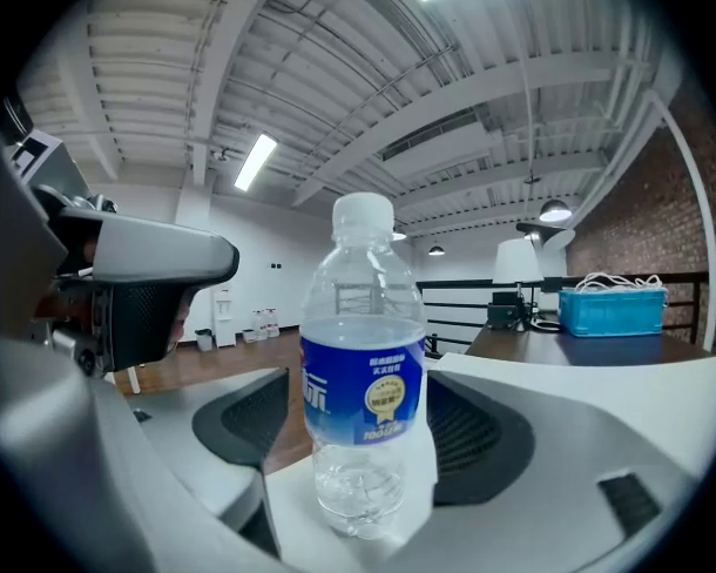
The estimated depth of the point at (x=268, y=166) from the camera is 2.28 m.
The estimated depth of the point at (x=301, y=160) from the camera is 2.26 m.
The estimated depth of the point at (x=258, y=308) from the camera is 2.91 m.
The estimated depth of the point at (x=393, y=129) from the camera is 1.55 m.
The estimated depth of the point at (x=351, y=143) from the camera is 1.94 m.
